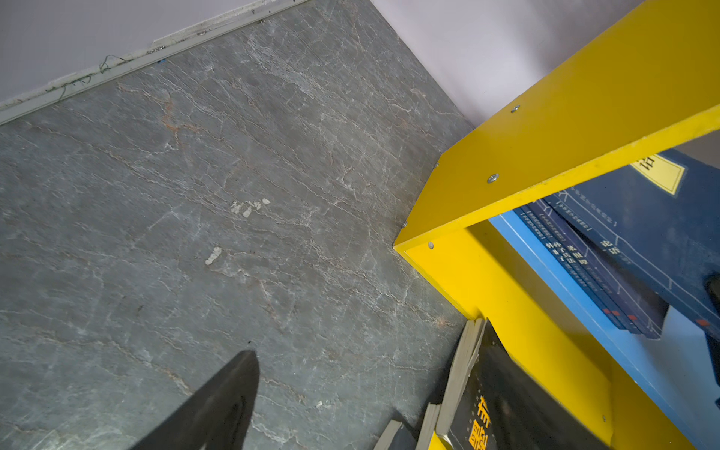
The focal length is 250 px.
- Would a small rightward step of the gripper, as seen by the wrist camera, shrink its side-to-side gap to the yellow label located at (658, 169)?
- yes
- Would a gripper nudging the yellow label located at (658, 169) straight to the image's vertical midline push it right or left?
- left
